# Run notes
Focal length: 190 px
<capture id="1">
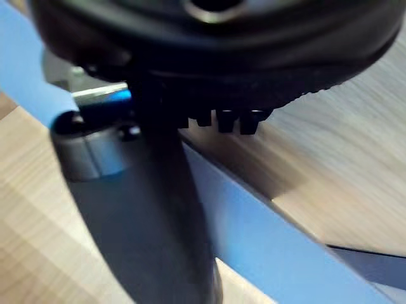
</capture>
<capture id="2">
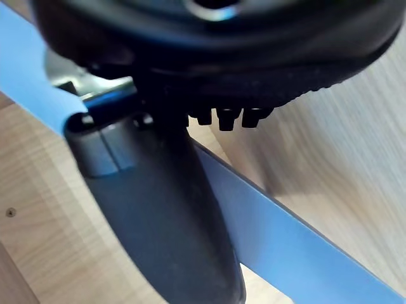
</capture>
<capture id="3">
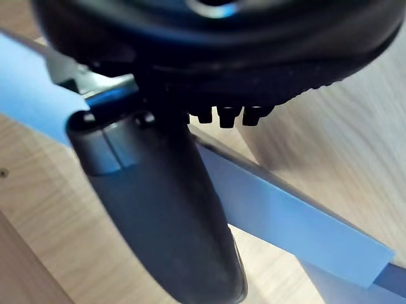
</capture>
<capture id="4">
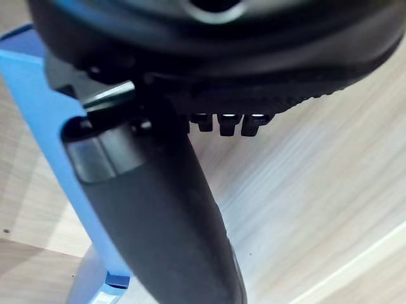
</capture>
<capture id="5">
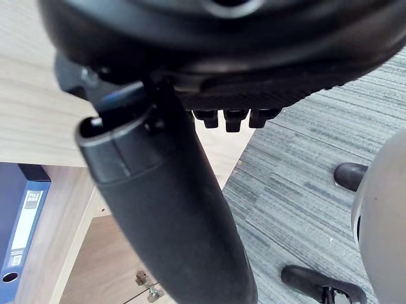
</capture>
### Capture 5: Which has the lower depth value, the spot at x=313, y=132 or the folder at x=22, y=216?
the folder at x=22, y=216

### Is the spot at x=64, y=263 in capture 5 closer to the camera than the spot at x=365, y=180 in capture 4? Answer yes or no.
no

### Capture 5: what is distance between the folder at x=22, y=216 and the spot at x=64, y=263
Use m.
0.123 meters

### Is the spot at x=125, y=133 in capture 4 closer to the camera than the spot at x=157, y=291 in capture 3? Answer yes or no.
yes

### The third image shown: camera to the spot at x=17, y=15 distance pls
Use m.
0.223 meters

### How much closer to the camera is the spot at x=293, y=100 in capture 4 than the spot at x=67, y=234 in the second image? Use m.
0.222 meters

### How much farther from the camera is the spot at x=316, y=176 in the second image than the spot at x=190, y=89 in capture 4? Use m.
0.154 meters

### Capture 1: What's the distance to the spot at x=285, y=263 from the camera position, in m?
0.112 meters

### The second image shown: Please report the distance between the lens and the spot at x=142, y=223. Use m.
0.072 meters

